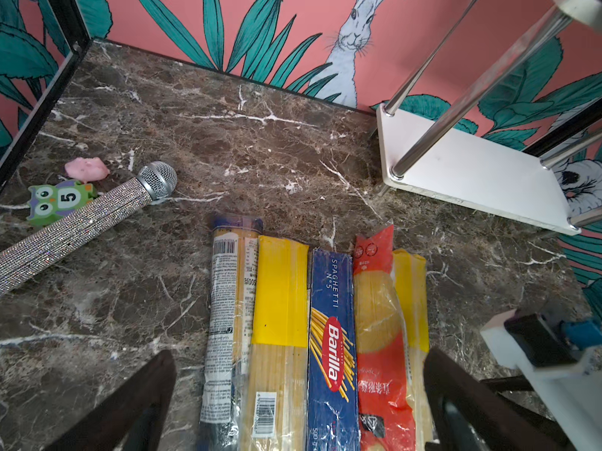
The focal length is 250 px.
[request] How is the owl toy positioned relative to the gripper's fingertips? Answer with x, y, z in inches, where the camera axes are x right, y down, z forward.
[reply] (-12.5, -2.8, 9.4)
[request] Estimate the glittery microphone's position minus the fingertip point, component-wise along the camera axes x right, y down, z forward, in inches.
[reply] (-12.1, -0.1, 7.3)
